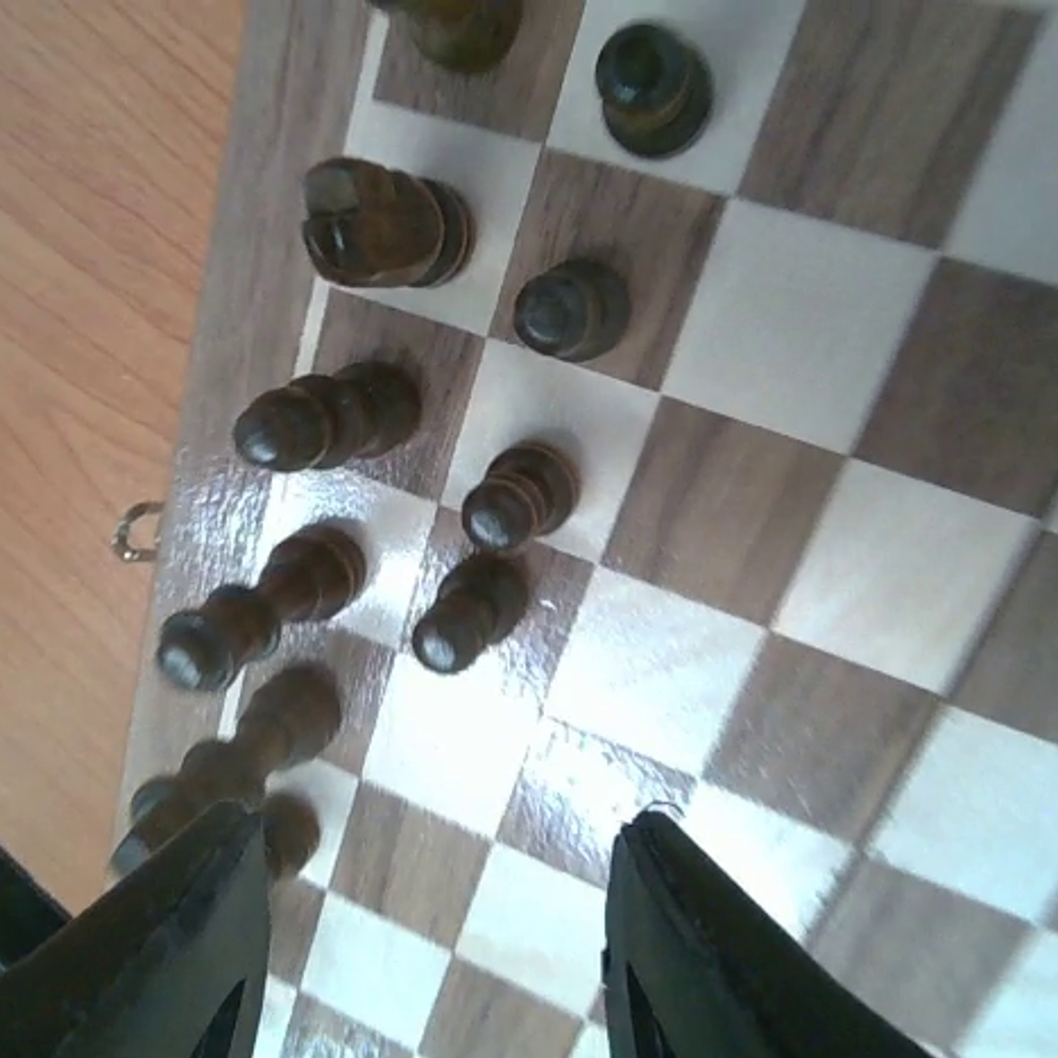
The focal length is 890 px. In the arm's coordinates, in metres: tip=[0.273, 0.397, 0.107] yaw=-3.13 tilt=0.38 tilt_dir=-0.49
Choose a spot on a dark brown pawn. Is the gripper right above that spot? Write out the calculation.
Dark brown pawn: at (483, 599)
Where the gripper would land: (574, 638)
Offset right in the image ≈ -0.013 m
Offset up in the image ≈ 0.010 m
Image right, in the arm's axes = (cos(yaw), sin(yaw)) = (cos(-3.13), sin(-3.13)) = (-1.000, -0.012)
Image up, in the arm's axes = (-sin(yaw), cos(yaw)) = (0.012, -1.000)
Move = offset right × image right + offset up × image up = -0.013 × (-1.000, -0.012) + 0.010 × (0.012, -1.000) = (0.013, -0.010) m
New position = tip + move = (0.273, 0.397) + (0.013, -0.010) = (0.286, 0.387) m
Distance to move = √(0.013² + (-0.010)²) = 0.016 m
Lined up (within 0.02 m)? 0.016 < 0.02, so yes
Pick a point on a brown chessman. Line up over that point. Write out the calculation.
Brown chessman: at (311, 576)
Where the gripper would land: (574, 638)
Offset right in the image ≈ -0.043 m
Offset up in the image ≈ 0.011 m
Image right, in the arm's axes = (cos(yaw), sin(yaw)) = (cos(-3.13), sin(-3.13)) = (-1.000, -0.012)
Image up, in the arm's axes = (-sin(yaw), cos(yaw)) = (0.012, -1.000)
Move = offset right × image right + offset up × image up = -0.043 × (-1.000, -0.012) + 0.011 × (0.012, -1.000) = (0.043, -0.010) m
New position = tip + move = (0.273, 0.397) + (0.043, -0.010) = (0.316, 0.387) m
Distance to move = √(0.043² + (-0.010)²) = 0.044 m
Lined up before moving (within 0.02 m)? 0.044 ≥ 0.02, so no
